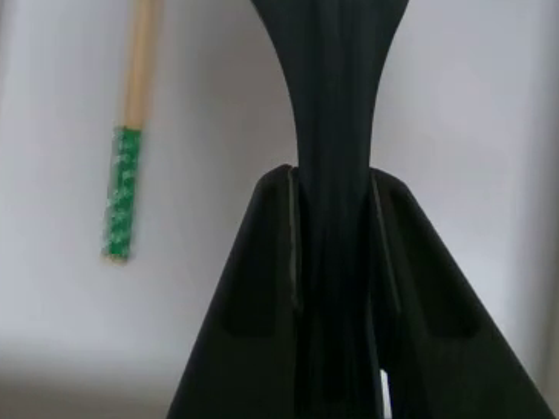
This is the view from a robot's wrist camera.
Where along the depth axis is the drawer floor at x=464, y=153, counting from the camera? Answer in cm. Format: JSON
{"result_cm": 29.0}

Give an estimate of the distance between the chopsticks at x=132, y=123 and the drawer floor at x=464, y=153. Answer in cm. Format: JSON
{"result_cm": 19.2}

What's the camera depth reading for the chopsticks at x=132, y=123? Answer in cm. Format: JSON
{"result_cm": 28.4}

How far off is the spot at x=424, y=5 from whoever took this picture? Answer in cm. Format: JSON
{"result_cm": 28.8}

What's the depth to the spot at x=549, y=109? Answer in cm. Format: JSON
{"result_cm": 28.1}

Depth reading at the spot at x=115, y=31? Answer in cm. Format: JSON
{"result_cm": 28.5}

If I'm looking through this camera, how far away is the spot at x=51, y=335? Answer in cm. Format: JSON
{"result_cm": 29.1}

At what distance from the camera does the spot at x=487, y=256 appear? Answer in cm. Format: JSON
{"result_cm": 28.8}

